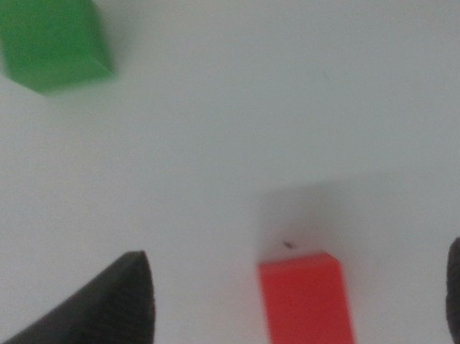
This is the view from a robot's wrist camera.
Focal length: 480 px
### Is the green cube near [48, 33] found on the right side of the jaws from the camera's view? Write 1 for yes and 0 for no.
0

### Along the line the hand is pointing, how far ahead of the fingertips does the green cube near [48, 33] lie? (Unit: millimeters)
189 mm along the approach axis.

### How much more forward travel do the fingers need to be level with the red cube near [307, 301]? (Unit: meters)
About 0.114 m.

